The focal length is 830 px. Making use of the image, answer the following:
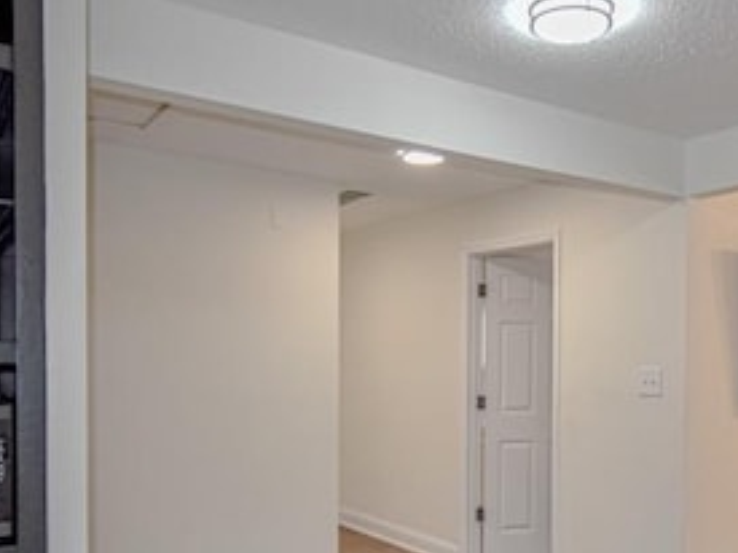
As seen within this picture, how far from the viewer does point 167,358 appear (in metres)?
4.59

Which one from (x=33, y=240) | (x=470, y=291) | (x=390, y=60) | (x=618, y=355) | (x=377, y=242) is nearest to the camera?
(x=33, y=240)

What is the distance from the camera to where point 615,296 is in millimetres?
4380

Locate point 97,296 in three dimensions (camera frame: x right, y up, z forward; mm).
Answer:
(-1323, -129, 4471)

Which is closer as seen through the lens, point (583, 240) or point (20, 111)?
point (20, 111)

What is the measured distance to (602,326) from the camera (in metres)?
4.45

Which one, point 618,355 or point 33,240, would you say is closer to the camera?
point 33,240

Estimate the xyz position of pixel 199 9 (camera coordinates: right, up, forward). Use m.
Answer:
(-0.48, 0.78, 2.74)

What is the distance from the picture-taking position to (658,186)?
12.7 feet

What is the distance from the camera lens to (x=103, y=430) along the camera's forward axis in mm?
4387

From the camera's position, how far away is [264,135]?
427cm

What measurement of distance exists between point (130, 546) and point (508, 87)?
2947mm

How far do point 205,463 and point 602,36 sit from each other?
309 centimetres

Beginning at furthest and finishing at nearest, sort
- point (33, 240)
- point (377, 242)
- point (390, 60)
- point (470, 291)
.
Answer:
point (377, 242), point (470, 291), point (390, 60), point (33, 240)

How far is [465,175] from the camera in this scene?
4986mm

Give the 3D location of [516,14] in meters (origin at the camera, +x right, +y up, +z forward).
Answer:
(0.47, 0.79, 2.65)

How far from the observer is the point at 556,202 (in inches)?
192

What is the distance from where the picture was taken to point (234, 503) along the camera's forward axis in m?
4.67

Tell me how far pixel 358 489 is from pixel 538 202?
3018 mm

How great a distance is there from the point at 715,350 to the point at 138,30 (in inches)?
116

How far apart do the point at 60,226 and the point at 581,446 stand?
330 cm

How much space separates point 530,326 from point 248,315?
1.98 metres

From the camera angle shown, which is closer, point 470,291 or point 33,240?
point 33,240
